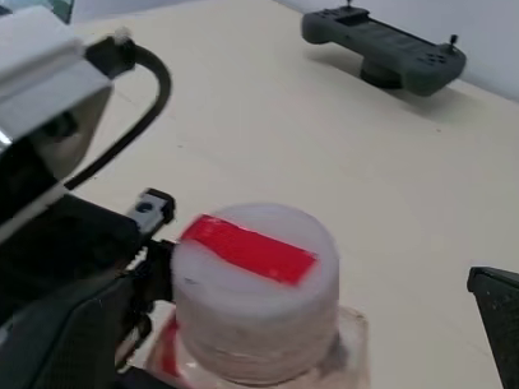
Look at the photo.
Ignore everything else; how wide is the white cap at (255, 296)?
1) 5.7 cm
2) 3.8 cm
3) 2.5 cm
2)
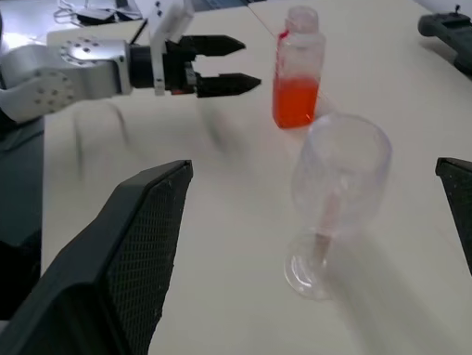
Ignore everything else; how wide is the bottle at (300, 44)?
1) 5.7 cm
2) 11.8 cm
1)
